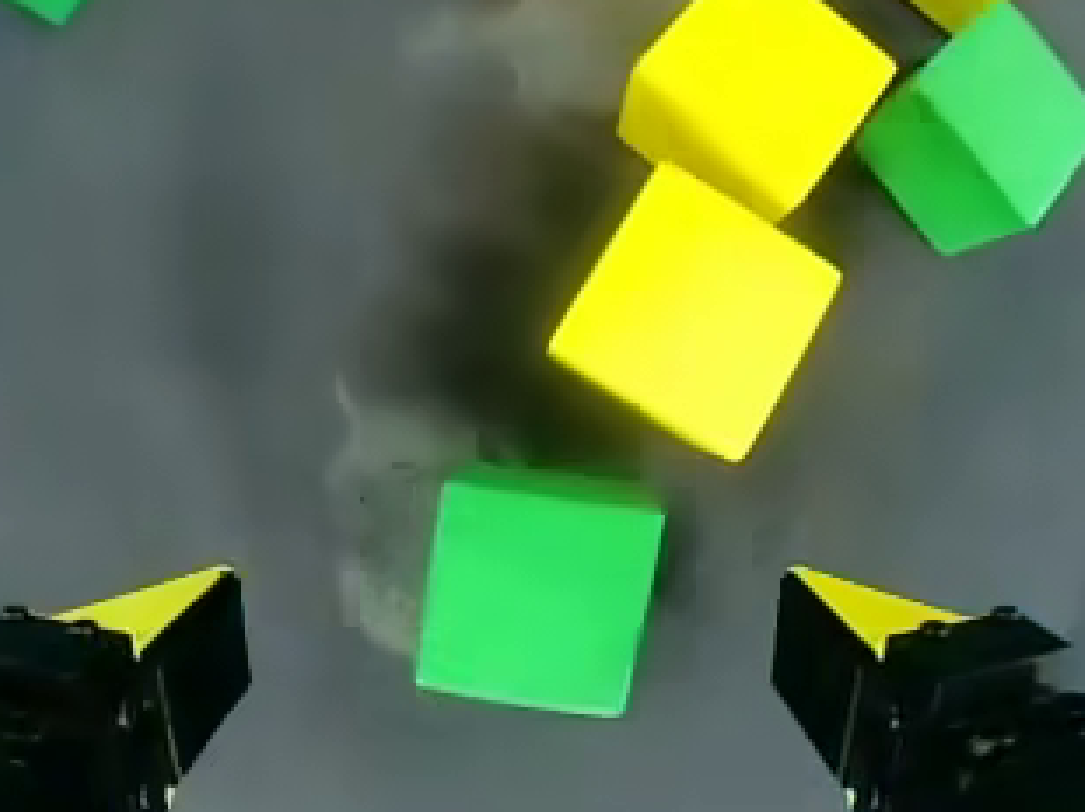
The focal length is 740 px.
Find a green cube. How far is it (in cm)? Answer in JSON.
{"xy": [540, 593], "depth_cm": 9.1}
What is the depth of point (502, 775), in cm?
11.6
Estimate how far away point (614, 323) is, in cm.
9.2
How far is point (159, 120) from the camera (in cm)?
12.6
